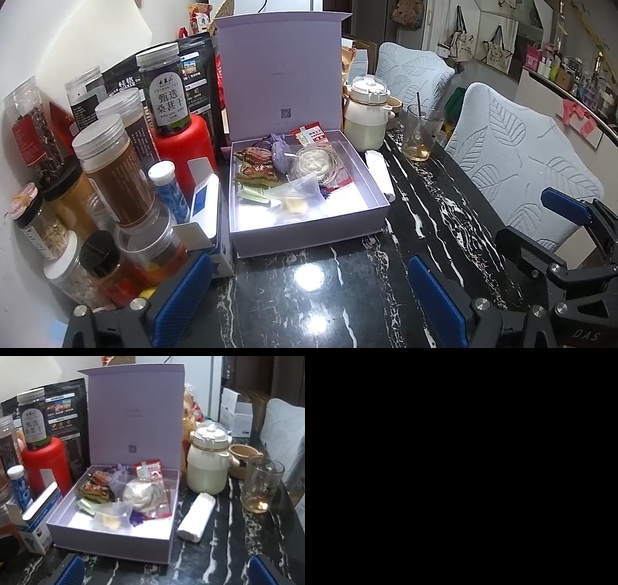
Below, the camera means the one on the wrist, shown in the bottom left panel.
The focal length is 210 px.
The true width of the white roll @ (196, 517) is 0.04 m.
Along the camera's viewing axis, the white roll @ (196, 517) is 0.41 m out.
